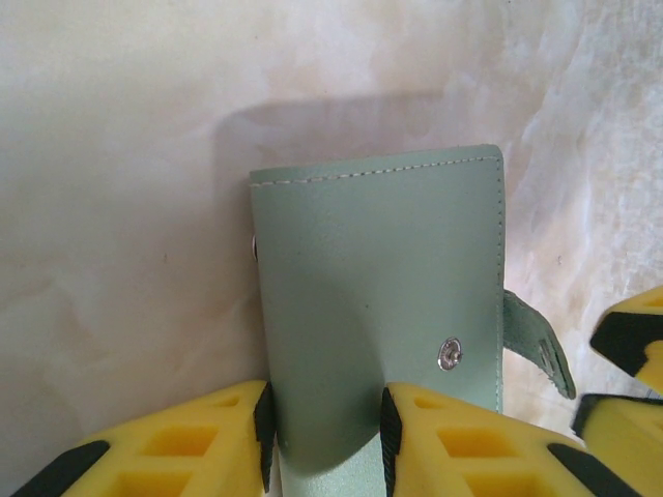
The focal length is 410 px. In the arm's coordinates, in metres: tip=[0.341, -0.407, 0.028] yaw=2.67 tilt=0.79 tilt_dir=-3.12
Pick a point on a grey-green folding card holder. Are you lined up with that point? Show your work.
Grey-green folding card holder: pixel (380, 249)
Spot straight below the gripper: (328, 400)
Gap right in the image ≈ 0.008 m
Gap up in the image ≈ 0.035 m
Image right, in the arm's axes = (cos(yaw), sin(yaw)) = (cos(2.67), sin(2.67)) = (-0.891, 0.454)
Image up, in the arm's axes = (-sin(yaw), cos(yaw)) = (-0.454, -0.891)
Move = gap right * image right + gap up * image up = 0.008 * (-0.891, 0.454) + 0.035 * (-0.454, -0.891) = (-0.023, -0.028) m
New position = tip + move = (0.341, -0.407) + (-0.023, -0.028) = (0.318, -0.435) m
Distance to move = sqrt((-0.023)^2 + (-0.028)^2) = 0.036 m
Lined up (within 0.02 m)? 0.036 >= 0.02, so no
